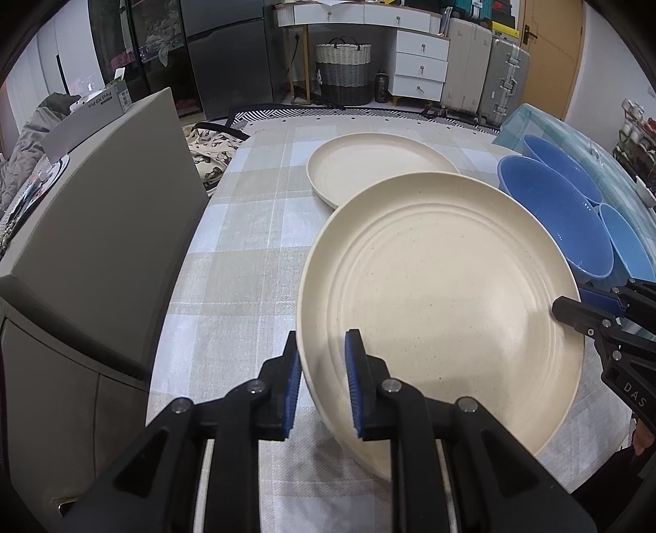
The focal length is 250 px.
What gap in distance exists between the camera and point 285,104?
1389 millimetres

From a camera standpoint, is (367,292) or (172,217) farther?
(172,217)

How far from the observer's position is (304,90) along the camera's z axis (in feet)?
4.624

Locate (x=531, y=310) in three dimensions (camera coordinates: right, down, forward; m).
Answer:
(0.151, 0.029, 0.137)

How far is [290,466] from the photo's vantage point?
13.6 cm

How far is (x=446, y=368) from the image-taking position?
0.417ft

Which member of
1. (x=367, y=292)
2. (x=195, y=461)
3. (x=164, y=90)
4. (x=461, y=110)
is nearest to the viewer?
(x=195, y=461)

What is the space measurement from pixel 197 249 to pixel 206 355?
4.74 inches

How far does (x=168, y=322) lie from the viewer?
200 mm

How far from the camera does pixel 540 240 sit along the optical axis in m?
0.141

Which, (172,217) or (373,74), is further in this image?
(373,74)

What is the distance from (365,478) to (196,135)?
120.4cm

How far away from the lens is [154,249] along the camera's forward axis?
343 mm

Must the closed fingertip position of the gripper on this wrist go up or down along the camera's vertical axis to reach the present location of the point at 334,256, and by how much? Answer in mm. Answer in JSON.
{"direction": "up", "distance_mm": 43}

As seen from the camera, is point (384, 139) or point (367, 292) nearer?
point (367, 292)

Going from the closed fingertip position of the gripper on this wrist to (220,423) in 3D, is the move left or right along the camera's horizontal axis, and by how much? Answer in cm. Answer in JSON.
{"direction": "left", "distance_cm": 2.9}

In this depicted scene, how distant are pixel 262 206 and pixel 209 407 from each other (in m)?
0.247

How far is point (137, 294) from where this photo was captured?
0.294 meters

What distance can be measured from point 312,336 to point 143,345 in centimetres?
32.6

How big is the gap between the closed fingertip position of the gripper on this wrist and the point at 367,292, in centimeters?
3.7

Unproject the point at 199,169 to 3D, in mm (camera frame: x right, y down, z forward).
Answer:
(-485, -391, 826)

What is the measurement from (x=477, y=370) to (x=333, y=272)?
0.110m

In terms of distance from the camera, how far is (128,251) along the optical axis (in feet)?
0.902

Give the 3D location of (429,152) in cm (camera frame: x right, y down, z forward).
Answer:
(14.8, -16.9, 31.0)

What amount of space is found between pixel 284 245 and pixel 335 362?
148mm

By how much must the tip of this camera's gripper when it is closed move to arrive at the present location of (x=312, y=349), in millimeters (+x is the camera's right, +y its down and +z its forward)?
(-6, 3, -13)

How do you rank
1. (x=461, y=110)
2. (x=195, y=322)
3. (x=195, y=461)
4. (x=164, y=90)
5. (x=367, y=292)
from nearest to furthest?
(x=195, y=461) → (x=367, y=292) → (x=195, y=322) → (x=164, y=90) → (x=461, y=110)
